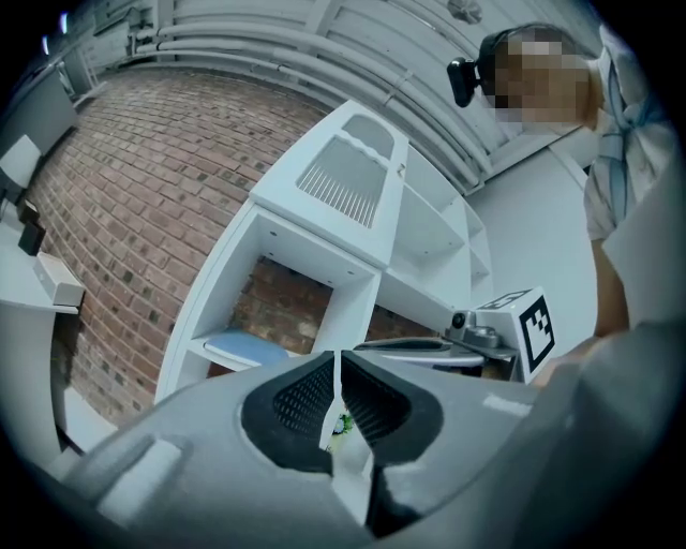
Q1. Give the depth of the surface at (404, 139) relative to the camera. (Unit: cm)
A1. Around 53 cm.

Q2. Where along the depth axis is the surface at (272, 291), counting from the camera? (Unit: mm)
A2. Around 521 mm.

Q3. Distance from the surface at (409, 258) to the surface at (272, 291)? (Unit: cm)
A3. Around 61 cm, point to point.

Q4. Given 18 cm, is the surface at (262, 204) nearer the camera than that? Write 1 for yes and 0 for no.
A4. 0

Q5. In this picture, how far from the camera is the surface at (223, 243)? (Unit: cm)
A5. About 22 cm from the camera.

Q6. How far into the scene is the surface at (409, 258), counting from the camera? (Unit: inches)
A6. 29 in.

